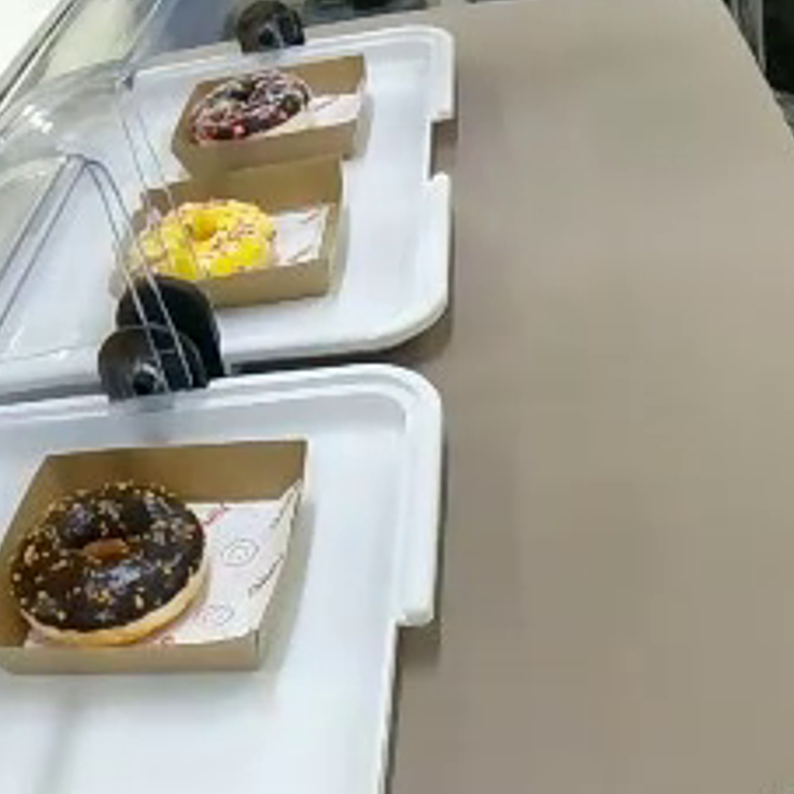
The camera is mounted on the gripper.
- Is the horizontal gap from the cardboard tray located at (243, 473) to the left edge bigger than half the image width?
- no
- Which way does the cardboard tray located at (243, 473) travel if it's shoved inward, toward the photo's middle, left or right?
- right
